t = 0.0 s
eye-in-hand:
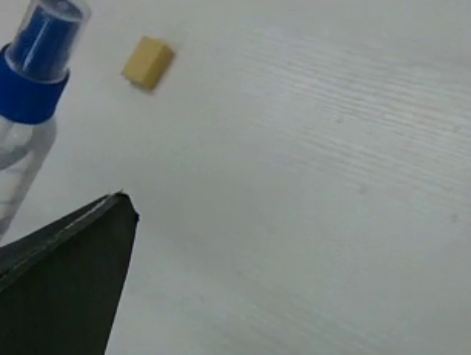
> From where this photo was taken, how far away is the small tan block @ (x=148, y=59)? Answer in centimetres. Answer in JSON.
{"answer_cm": 41.9}
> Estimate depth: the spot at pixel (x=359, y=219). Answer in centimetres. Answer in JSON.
{"answer_cm": 33.9}
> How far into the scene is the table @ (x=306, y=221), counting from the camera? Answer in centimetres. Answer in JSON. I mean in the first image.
{"answer_cm": 35.2}
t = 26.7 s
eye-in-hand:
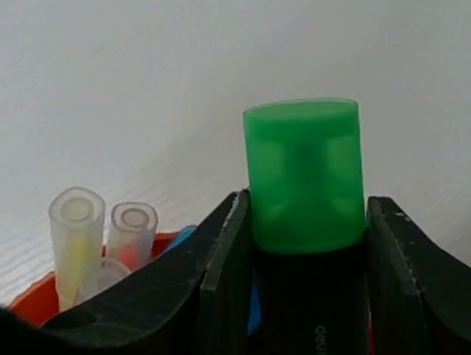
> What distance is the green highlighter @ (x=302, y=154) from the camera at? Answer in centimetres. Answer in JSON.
{"answer_cm": 12.5}
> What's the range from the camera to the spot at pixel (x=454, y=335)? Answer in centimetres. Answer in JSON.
{"answer_cm": 6.2}
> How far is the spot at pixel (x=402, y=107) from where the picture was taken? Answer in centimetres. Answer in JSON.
{"answer_cm": 27.0}
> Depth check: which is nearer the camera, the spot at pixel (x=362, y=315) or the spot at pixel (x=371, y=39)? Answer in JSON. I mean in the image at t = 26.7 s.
{"answer": "spot at pixel (x=362, y=315)"}
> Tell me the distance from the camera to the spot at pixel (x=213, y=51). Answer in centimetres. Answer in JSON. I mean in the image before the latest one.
{"answer_cm": 41.4}
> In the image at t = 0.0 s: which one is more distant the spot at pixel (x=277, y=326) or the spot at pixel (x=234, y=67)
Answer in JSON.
{"answer": "spot at pixel (x=234, y=67)"}
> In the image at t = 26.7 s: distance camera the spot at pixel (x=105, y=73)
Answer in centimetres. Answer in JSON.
{"answer_cm": 30.3}
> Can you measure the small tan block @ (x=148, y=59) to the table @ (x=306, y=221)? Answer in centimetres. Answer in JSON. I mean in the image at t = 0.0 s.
{"answer_cm": 16.0}
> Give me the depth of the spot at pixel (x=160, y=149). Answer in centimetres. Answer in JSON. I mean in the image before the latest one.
{"answer_cm": 40.9}
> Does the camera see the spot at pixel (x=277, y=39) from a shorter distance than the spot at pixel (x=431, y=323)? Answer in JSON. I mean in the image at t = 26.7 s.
{"answer": false}
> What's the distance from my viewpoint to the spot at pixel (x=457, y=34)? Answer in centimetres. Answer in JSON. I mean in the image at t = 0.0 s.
{"answer_cm": 34.2}
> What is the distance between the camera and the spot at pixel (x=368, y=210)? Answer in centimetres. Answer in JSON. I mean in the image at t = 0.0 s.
{"answer_cm": 33.8}
